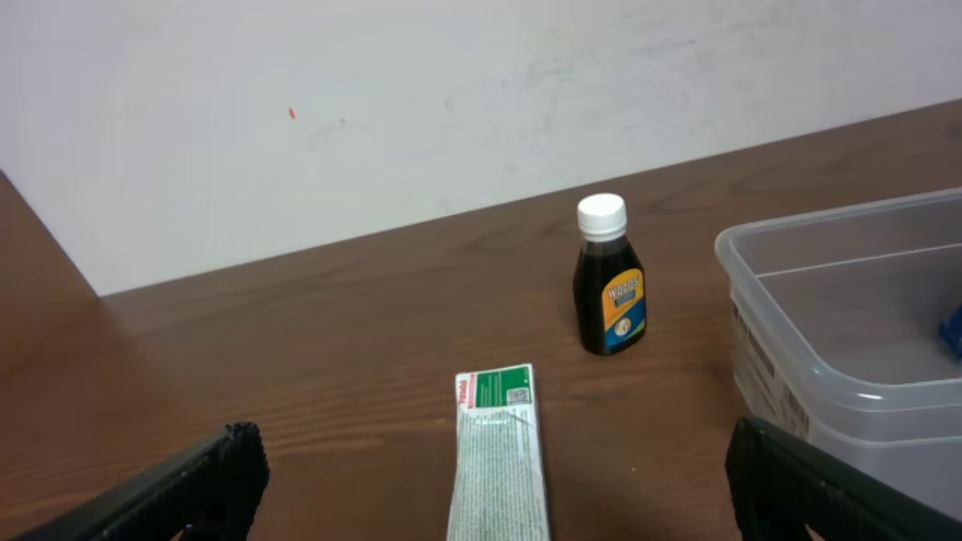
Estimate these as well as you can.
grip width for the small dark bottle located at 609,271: 1.8 inches
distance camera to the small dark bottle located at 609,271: 12.4 inches
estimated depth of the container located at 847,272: 10.9 inches
